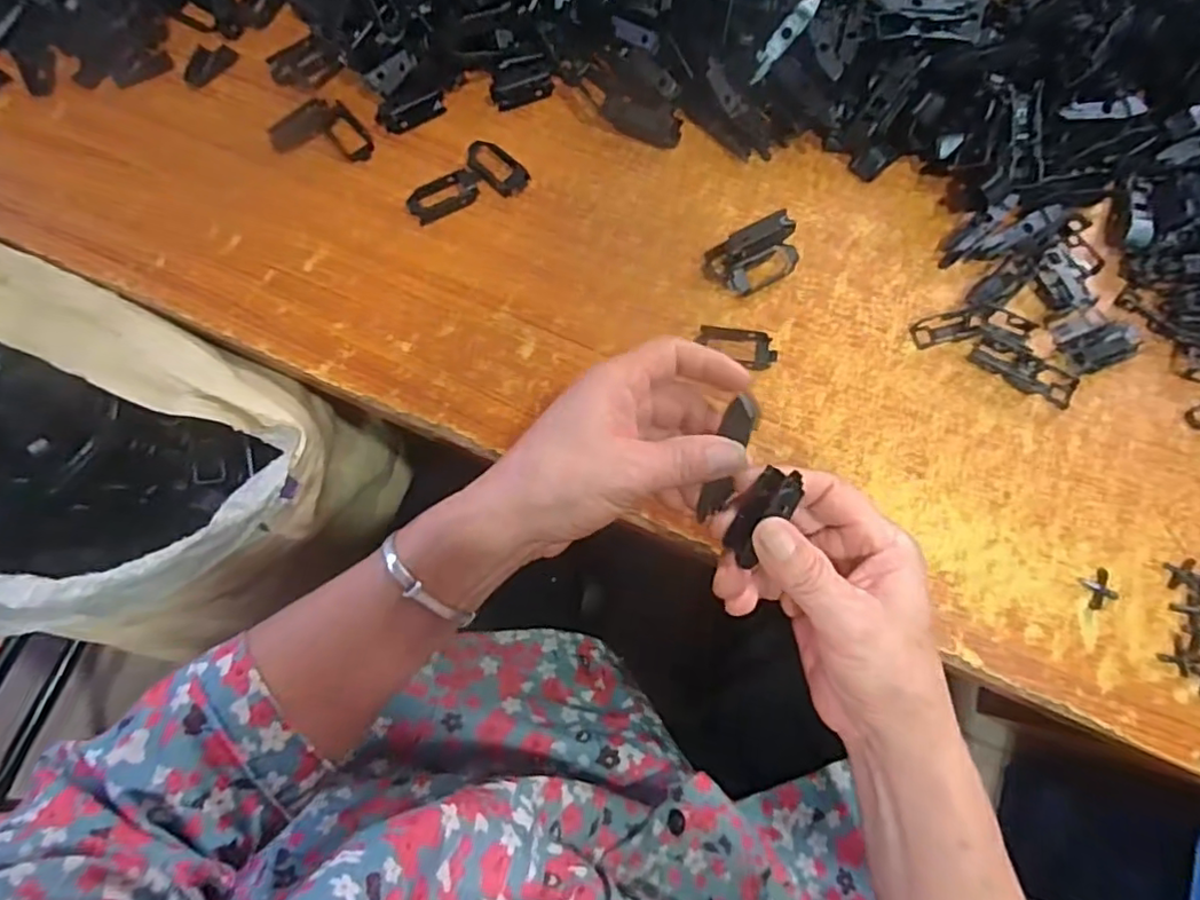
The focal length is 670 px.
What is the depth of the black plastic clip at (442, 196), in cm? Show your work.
Opposite edges: (408, 213), (478, 179)
Physical span ≈ 5.3 cm
Span in the image = √((478 - 408)² + (213 - 179)²) = 78 px
Depth = focal length · physical span / span in the image = 670 · 5.3 / 78 = 45.5 cm
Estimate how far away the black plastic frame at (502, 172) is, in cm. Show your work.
Opposite edges: (468, 145), (525, 189)
Physical span ≈ 5.0 cm
Span in the image = √((525 - 468)² + (189 - 145)²) = 72 px
Depth = focal length · physical span / span in the image = 670 · 5.0 / 72 = 46.5 cm
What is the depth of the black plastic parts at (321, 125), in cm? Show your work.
Opposite edges: (268, 130), (374, 144)
Physical span ≈ 7.6 cm
Span in the image = √((374 - 268)² + (144 - 130)²) = 107 px
Depth = focal length · physical span / span in the image = 670 · 7.6 / 107 = 47.6 cm
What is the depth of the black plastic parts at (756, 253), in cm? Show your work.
Opposite edges: (703, 273), (796, 227)
Physical span ≈ 6.7 cm
Span in the image = √((796 - 703)² + (273 - 227)²) = 104 px
Depth = focal length · physical span / span in the image = 670 · 6.7 / 104 = 43.2 cm
